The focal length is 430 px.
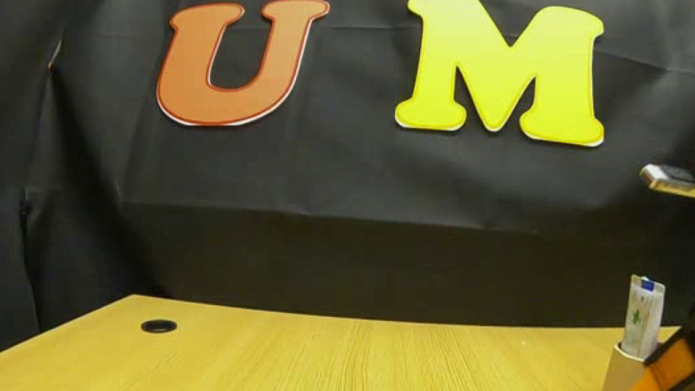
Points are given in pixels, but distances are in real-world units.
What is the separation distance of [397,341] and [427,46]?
0.51 m

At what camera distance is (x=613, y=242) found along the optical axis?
58.7cm

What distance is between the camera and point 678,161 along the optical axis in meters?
0.57

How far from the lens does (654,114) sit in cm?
59.2

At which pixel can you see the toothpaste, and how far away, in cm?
(646, 313), 25.2 cm

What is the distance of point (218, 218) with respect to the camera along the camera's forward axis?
0.64 meters

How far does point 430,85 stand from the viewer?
63.7 cm

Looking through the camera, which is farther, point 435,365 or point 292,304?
point 292,304

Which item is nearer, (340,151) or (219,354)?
(219,354)

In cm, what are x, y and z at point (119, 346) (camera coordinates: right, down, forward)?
(-28.7, 18.6, 43.0)

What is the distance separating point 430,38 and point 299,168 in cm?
31.5

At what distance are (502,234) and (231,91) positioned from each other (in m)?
0.50

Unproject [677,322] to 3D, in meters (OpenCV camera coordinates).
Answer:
(0.596, 0.243, 0.564)

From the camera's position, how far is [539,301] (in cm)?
59.9

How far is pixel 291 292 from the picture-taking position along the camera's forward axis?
2.082ft

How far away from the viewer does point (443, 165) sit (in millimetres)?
622

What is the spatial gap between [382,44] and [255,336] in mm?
529
